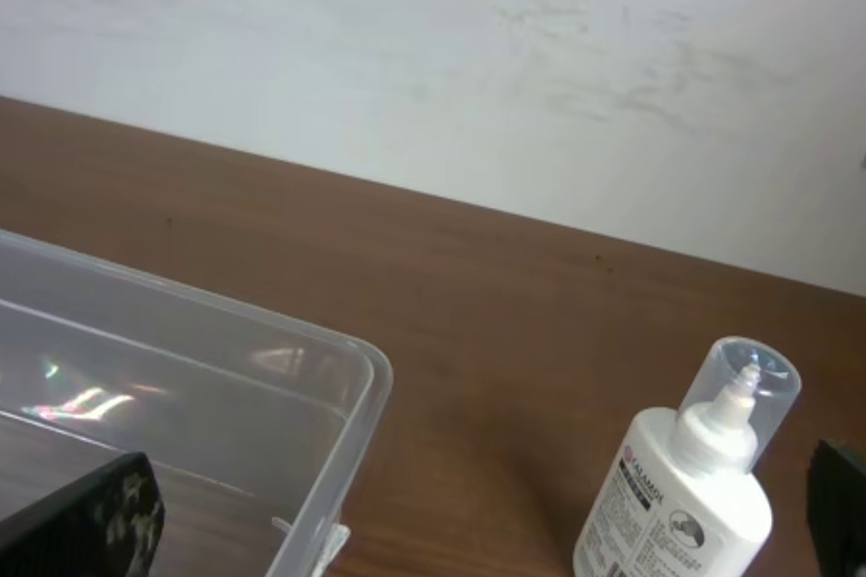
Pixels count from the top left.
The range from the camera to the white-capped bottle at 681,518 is 22 cm.
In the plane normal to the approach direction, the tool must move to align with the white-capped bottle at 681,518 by 8 cm right and 10 cm down.
